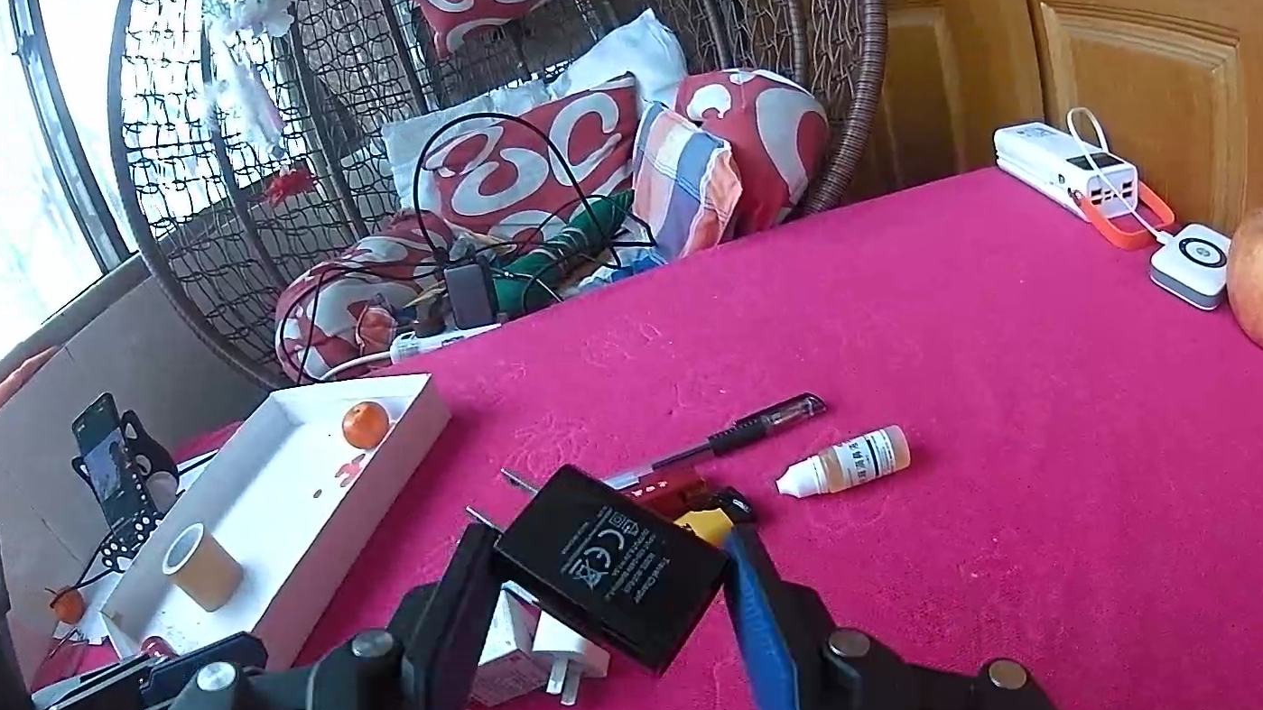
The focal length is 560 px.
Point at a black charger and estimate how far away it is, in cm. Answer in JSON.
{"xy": [612, 581], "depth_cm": 10.6}
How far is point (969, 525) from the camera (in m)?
0.191
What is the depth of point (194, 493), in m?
0.413
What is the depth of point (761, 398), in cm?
30.6
